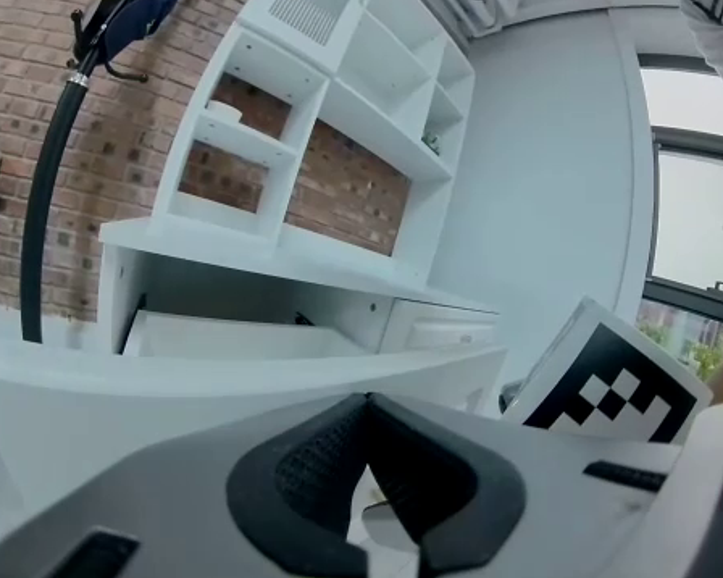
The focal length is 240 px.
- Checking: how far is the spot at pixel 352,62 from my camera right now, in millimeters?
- roughly 787 mm
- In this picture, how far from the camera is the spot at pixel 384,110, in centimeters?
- roughly 96.1 cm
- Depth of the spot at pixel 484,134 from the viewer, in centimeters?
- roughly 123.8 cm
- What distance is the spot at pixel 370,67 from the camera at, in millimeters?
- roughly 804 mm
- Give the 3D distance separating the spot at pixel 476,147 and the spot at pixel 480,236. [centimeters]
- roughly 57.7 cm
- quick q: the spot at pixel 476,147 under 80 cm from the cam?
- no
